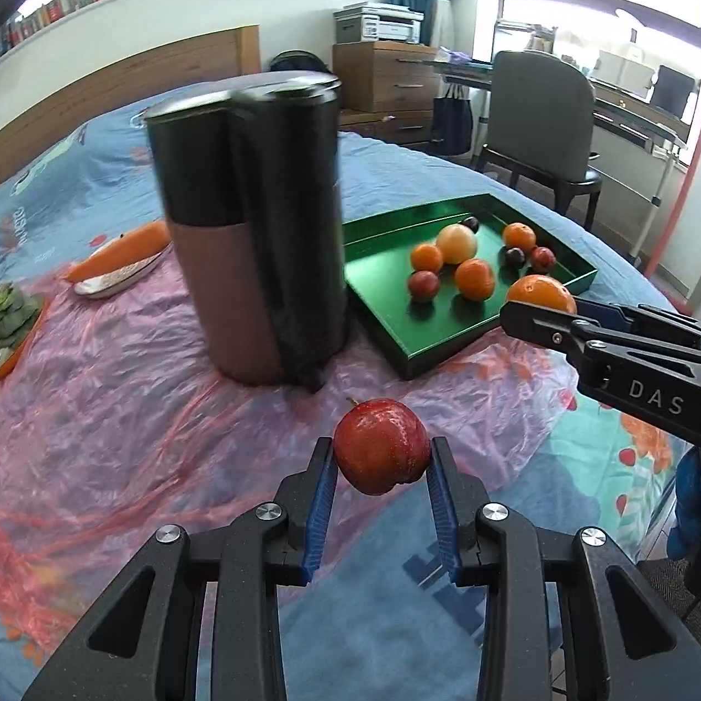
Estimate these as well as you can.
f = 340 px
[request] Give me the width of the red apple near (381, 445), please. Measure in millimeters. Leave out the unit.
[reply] 32
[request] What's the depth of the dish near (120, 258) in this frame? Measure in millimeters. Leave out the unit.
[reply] 367
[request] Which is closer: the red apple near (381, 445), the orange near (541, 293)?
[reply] red apple
